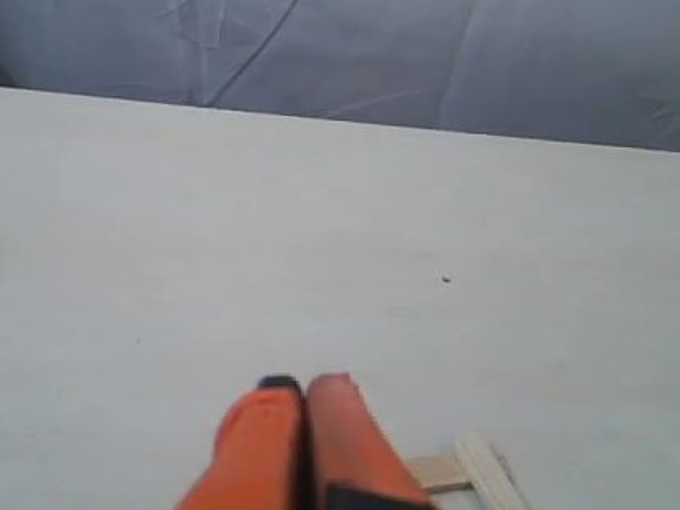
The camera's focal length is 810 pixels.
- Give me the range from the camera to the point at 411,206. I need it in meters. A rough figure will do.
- 0.65 m.
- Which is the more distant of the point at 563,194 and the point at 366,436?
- The point at 563,194.
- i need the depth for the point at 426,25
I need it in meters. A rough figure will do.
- 0.80 m.
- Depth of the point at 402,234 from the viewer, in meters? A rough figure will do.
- 0.62 m.
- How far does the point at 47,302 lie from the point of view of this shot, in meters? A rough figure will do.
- 0.49 m.
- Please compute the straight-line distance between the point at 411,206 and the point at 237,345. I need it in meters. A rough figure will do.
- 0.22 m.
